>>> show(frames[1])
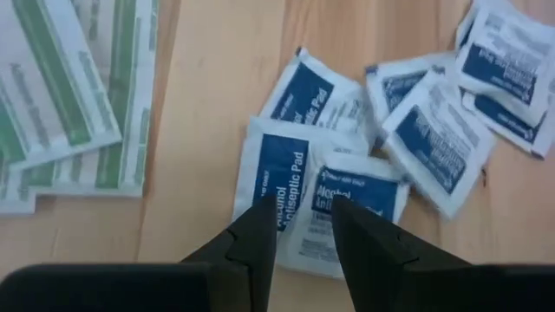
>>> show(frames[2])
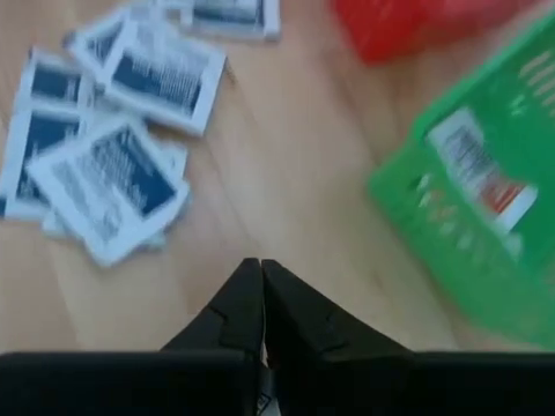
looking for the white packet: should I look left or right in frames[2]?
left
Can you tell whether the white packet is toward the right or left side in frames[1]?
right
